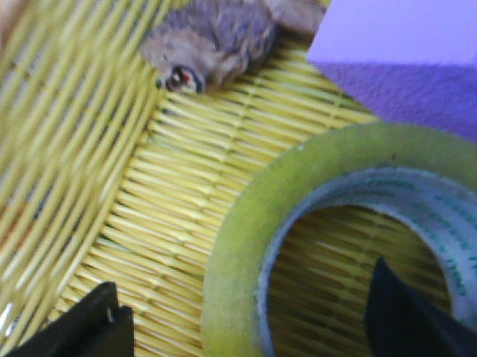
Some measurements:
(1) gripper needs to line up with the yellow woven plastic basket at x=105, y=176 — move left or right?
(A) left
(B) right
Solution: A
(2) Pick right or left: where is the tape at x=423, y=176 relative to the gripper jaws in the photo?
(A) left
(B) right
Solution: B
(3) What 3D move in camera directions (left/right, up/down, forward/back) takes the purple wedge sponge at x=429, y=63 to the position of the yellow woven plastic basket at x=105, y=176?
(A) left 10.6cm; down 2.7cm; forward 6.1cm
(B) right 10.6cm; down 2.7cm; forward 6.1cm
(C) right 10.6cm; up 2.7cm; forward 6.1cm
(D) left 10.6cm; up 2.7cm; forward 6.1cm
Solution: A
